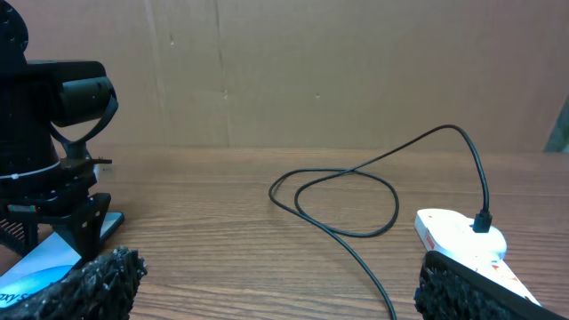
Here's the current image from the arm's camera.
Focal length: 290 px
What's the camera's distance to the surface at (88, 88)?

The camera is 30.6 cm from the surface at (88, 88).

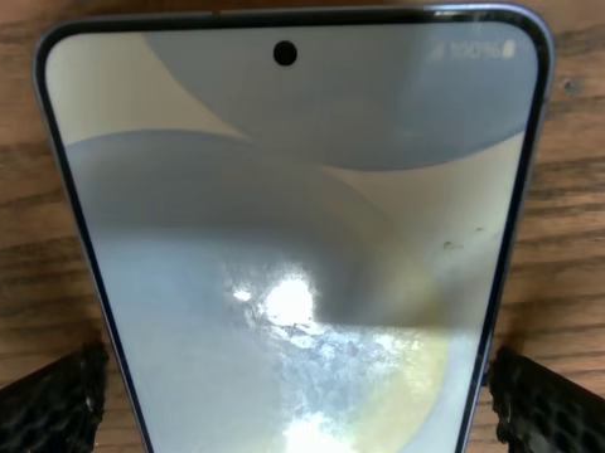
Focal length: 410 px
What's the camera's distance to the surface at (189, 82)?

The camera is 6.0 cm from the surface at (189, 82).

